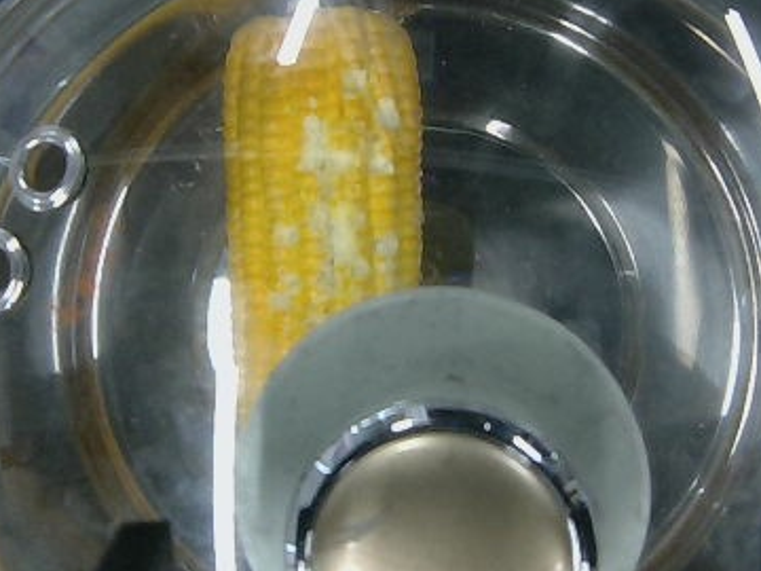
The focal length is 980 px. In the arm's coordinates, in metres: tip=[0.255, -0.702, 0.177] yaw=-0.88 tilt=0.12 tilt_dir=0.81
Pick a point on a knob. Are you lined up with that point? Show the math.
Knob: pixel (444, 521)
Spot straight below the gripper: (461, 538)
Error right in the image ≈ -0.004 m
Error up in the image ≈ 0.008 m
Image right, in the arm's axes = (cos(yaw), sin(yaw)) = (cos(-0.88), sin(-0.88)) = (0.637, -0.771)
Image up, in the arm's axes = (-sin(yaw), cos(yaw)) = (0.771, 0.637)
Move = error right × image right + error up × image up = -0.004 × (0.637, -0.771) + 0.008 × (0.771, 0.637) = (0.004, 0.008) m
Goal = tip + move = (0.255, -0.702) + (0.004, 0.008) = (0.259, -0.694) m
Length of the move = √(0.004² + 0.008²) = 0.009 m
Lined up (within 0.02 m)? 0.009 < 0.02, so yes
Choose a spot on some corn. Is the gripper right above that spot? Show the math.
Corn: pixel (320, 187)
Spot straight below the gripper: (461, 538)
Error right in the image ≈ -0.028 m
Error up in the image ≈ 0.058 m
Image right, in the arm's axes = (cos(yaw), sin(yaw)) = (cos(-0.88), sin(-0.88)) = (0.637, -0.771)
Image up, in the arm's axes = (-sin(yaw), cos(yaw)) = (0.771, 0.637)
Move = error right × image right + error up × image up = -0.028 × (0.637, -0.771) + 0.058 × (0.771, 0.637) = (0.027, 0.059) m
Goal = tip + move = (0.255, -0.702) + (0.027, 0.059) = (0.282, -0.643) m
Length of the move = √(0.027² + 0.059²) = 0.065 m
Lined up (within 0.02 m)? 0.065 ≥ 0.02, so no
